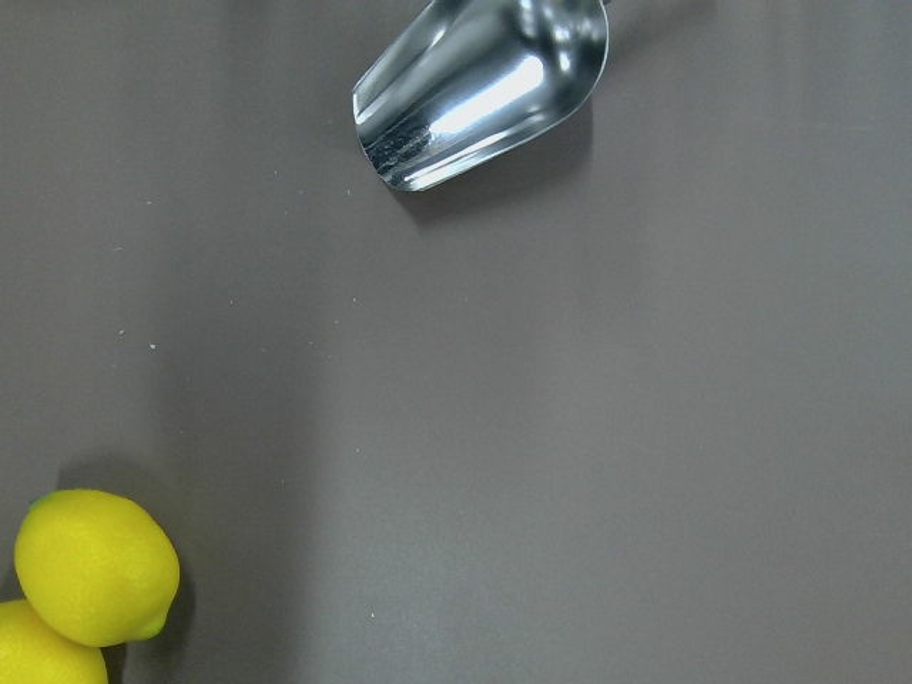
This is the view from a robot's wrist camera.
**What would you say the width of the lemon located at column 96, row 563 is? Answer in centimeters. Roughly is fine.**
Approximately 8 centimeters

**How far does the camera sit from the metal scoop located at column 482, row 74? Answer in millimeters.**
Approximately 361 millimeters

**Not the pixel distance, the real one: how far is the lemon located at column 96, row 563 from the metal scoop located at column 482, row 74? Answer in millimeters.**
Approximately 320 millimeters

